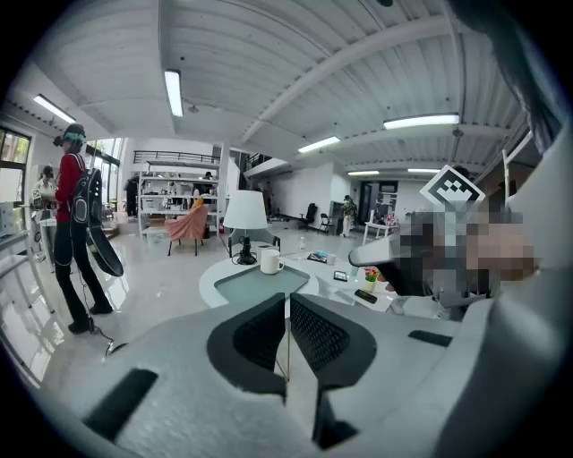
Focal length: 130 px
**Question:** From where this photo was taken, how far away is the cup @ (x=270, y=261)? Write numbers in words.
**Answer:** Two feet.

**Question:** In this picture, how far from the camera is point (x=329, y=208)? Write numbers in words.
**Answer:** Sixteen feet.

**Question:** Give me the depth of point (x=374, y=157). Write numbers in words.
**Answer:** Twelve feet.

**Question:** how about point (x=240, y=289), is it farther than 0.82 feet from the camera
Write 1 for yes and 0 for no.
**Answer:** 1

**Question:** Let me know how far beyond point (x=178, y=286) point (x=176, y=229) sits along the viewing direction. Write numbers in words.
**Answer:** Two feet.

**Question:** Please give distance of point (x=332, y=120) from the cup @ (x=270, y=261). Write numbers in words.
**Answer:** Ten feet.

